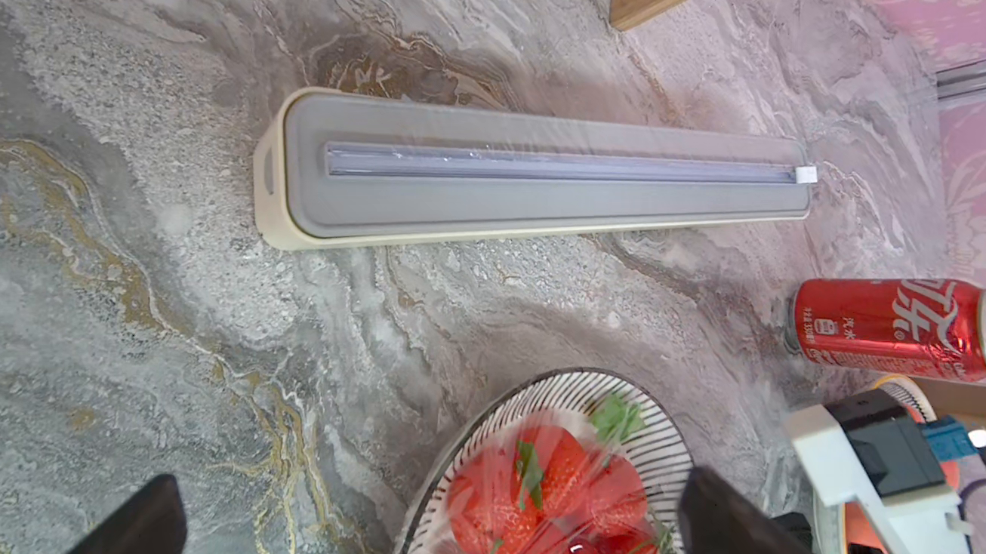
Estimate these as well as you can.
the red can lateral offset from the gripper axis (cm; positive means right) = 33.3
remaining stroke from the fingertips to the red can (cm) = 21.3
